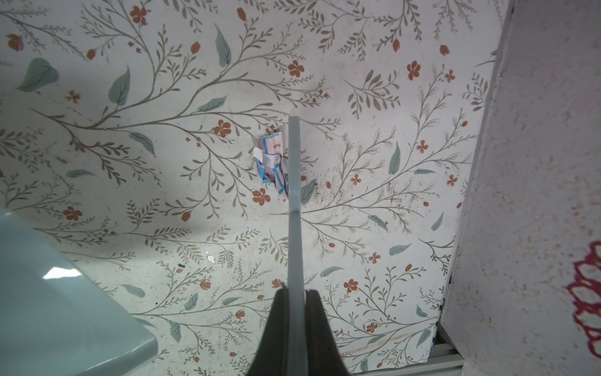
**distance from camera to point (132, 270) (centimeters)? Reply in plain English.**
It's 22.5 cm away.

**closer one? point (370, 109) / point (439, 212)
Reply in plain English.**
Point (370, 109) is closer to the camera.

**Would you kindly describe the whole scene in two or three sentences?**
A pale surface with a pattern of branching stems, green leaves and reddish flowers fills most of the view, with a small crumpled, multicoloured scrap lying near the middle. A long, thin grey bar with dark parts at its base reaches up from the bottom edge. There is a smooth pale green object at the lower left, and a plain greyish area with some red markings on the right.

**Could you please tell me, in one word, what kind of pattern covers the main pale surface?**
Floral

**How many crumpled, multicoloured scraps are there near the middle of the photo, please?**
Just one

